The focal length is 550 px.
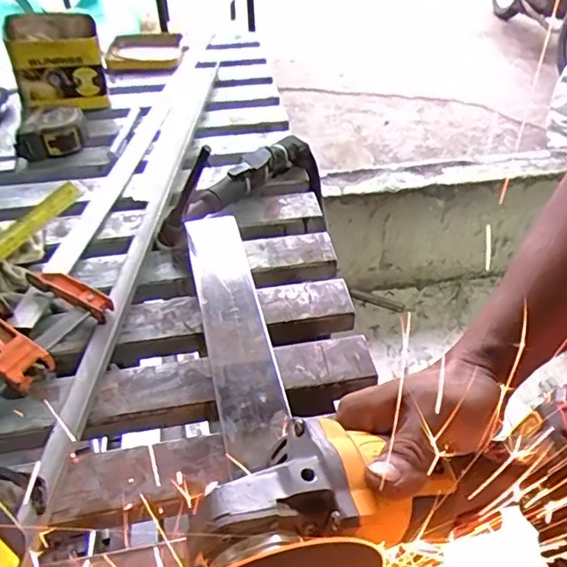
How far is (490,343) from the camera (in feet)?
1.109

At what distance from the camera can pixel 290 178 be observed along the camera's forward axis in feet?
2.203

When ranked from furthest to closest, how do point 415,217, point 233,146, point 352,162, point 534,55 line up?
point 534,55, point 352,162, point 415,217, point 233,146

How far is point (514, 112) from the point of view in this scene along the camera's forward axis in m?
2.175

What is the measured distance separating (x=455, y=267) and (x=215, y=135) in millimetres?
1211

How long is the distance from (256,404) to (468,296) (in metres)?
1.477

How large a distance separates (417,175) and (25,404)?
4.393 feet

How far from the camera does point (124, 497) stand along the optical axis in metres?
0.370

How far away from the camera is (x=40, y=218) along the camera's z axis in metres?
0.752

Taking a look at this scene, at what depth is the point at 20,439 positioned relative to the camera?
16.62 inches

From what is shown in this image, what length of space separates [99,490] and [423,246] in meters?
1.444

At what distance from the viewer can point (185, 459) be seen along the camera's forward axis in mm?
394

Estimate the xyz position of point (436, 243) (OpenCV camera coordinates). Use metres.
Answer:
(0.471, -0.123, 1.677)

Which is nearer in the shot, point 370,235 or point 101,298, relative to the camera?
point 101,298

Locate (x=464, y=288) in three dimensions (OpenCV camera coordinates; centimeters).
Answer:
(58.7, 1.5, 175.9)

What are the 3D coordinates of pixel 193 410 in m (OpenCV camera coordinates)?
(-0.070, 0.100, 0.435)

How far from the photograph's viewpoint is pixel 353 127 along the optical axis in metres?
2.002

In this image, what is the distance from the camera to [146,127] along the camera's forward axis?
2.704 ft

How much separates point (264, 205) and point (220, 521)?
43.7 centimetres

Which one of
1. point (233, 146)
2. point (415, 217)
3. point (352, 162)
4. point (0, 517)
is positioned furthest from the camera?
point (352, 162)

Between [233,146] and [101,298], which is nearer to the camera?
[101,298]

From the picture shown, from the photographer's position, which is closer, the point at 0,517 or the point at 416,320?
the point at 0,517

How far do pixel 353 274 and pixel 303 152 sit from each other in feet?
3.609
